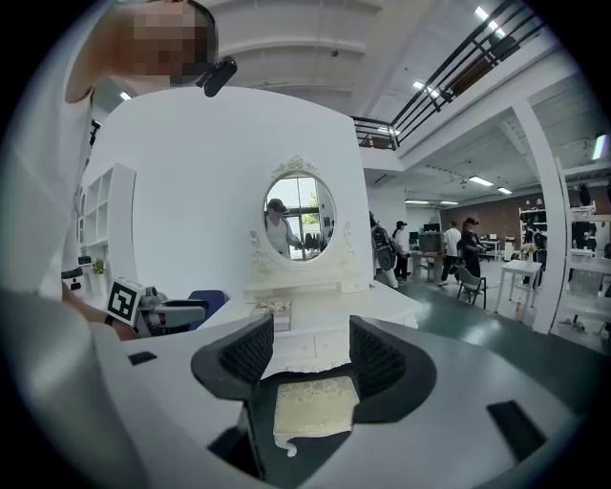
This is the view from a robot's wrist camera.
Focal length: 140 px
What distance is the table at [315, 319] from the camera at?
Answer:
Somewhere near 21.7 in.
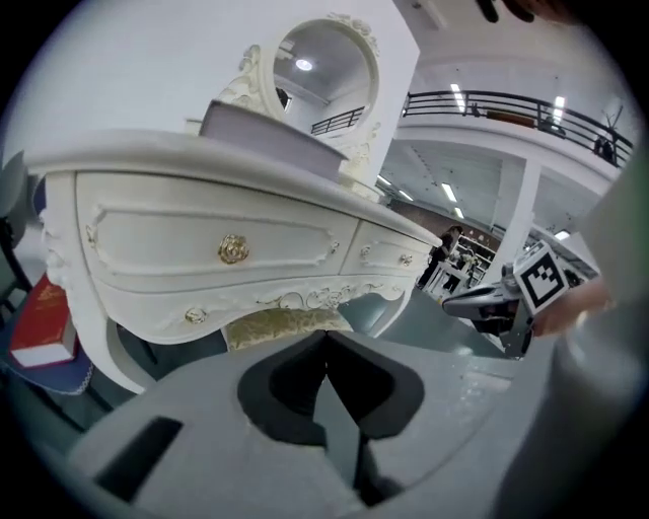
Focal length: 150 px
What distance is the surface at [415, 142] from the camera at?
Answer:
Somewhere near 88.9 in.
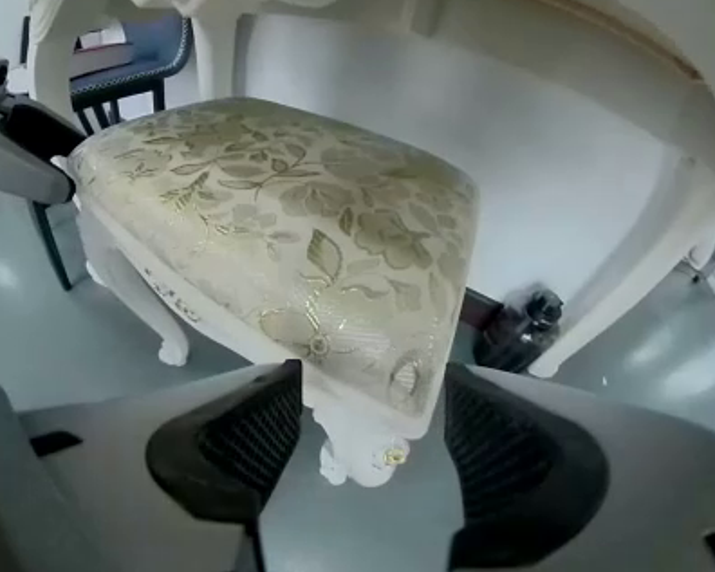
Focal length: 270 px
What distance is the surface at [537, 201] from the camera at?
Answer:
Somewhere near 15.8 in.
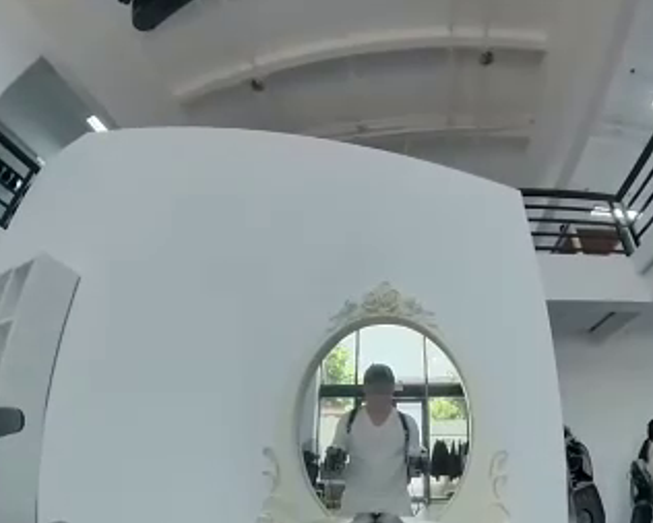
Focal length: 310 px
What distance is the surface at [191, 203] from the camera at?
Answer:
Somewhere near 55.4 in.
